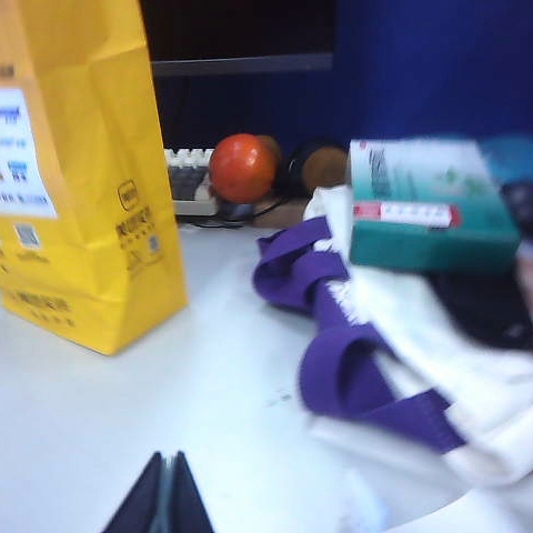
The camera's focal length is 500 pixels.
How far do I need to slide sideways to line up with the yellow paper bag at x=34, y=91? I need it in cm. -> Maybe 10.4 cm left.
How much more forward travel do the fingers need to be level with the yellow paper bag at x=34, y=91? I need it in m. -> Approx. 0.248 m.
